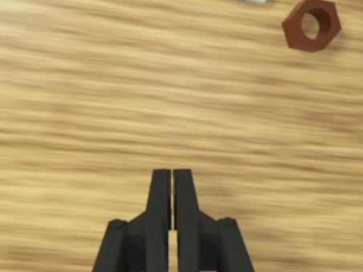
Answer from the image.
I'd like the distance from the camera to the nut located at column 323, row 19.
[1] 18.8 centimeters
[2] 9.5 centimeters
1

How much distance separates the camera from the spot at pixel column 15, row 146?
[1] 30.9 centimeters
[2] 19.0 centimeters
2

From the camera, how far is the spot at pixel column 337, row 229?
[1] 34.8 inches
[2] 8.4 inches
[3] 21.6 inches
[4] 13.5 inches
2

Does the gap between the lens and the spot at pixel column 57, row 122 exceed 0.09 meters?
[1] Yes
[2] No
1

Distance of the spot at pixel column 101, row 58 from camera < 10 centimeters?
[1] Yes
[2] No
2

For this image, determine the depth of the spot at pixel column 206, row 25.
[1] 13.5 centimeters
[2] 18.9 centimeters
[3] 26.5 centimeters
2

